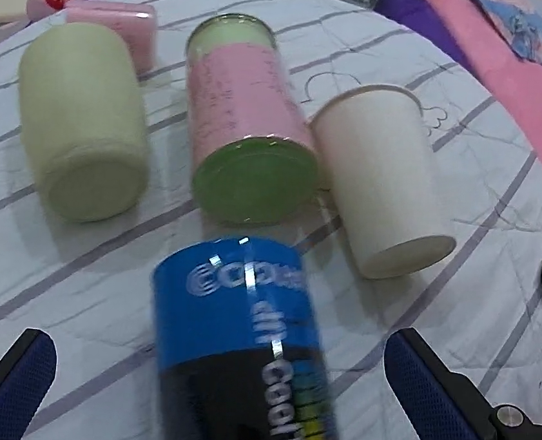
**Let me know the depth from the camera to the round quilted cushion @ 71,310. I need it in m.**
0.173 meters.

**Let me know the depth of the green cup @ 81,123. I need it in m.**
0.169 meters.

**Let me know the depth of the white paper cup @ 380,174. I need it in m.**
0.185 meters.

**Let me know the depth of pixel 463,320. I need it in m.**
0.200 meters.

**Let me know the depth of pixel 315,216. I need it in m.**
0.232 meters.

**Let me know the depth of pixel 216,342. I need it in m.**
0.122 meters.

